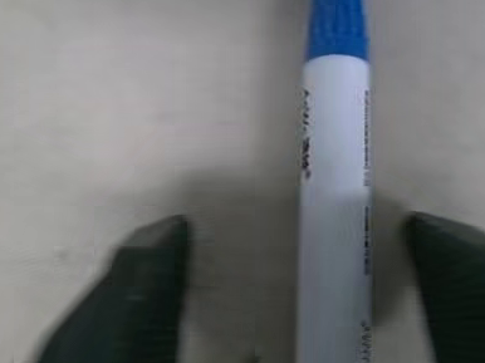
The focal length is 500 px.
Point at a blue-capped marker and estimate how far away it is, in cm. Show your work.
Position in the image: (336, 236)
Opposite edges: (300, 204), (371, 206)
Size in the image = sqrt((371 - 300)**2 + (206 - 204)**2) = 71 px
Physical size ~ 1.4 cm
Depth = focal length * physical size / size in the image = 500 * 1.4 / 71 = 9.9 cm
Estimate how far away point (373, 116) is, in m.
0.11
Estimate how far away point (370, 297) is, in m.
0.10
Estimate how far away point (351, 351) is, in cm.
9.1
